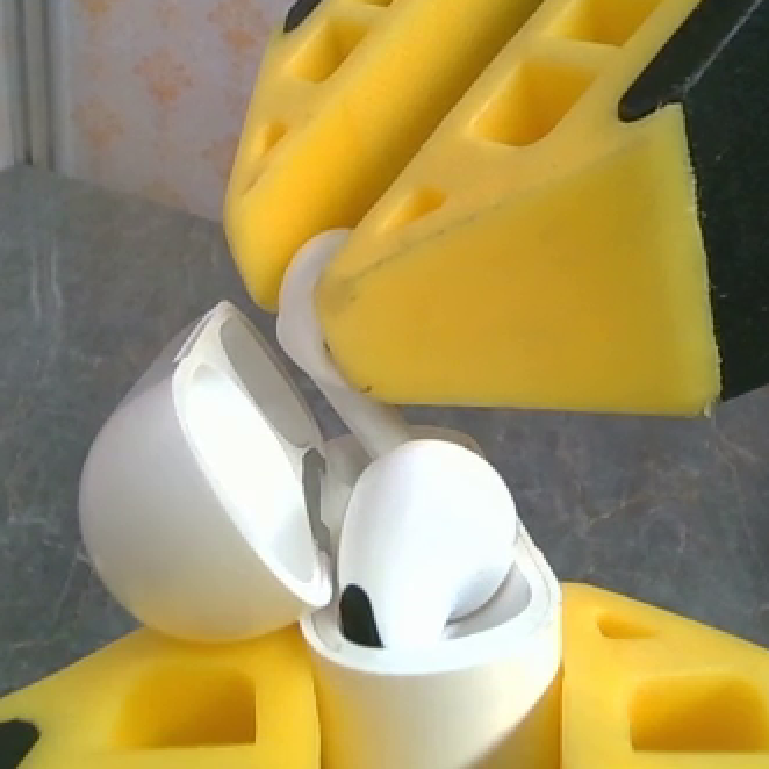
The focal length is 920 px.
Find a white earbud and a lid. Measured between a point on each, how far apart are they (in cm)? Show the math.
White earbud: at (428, 523), depth ≈ 7.2 cm
Lid: at (200, 482), depth ≈ 6.2 cm
Offset in the image plane ≈ 1.6 cm
Depth offset = 7.2 - 6.2 = 1.0 cm
Total distance = sqrt(offset in the image plane^2 + depth offset^2) = sqrt(1.6^2 + 1.0^2) = 1.9 cm
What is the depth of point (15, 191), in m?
0.775
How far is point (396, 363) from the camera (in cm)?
9.3
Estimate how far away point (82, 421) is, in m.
0.534
